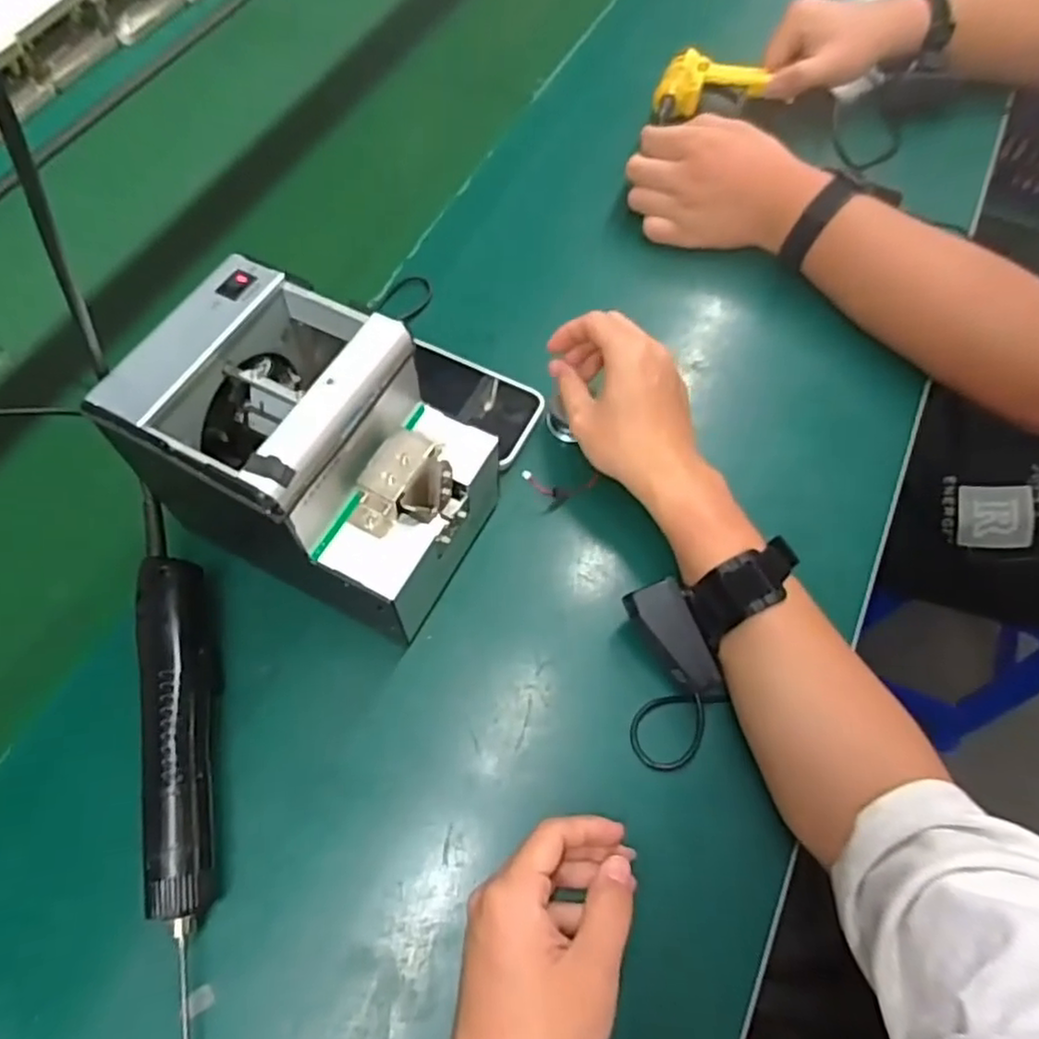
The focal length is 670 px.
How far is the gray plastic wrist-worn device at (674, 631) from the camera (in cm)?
41.1
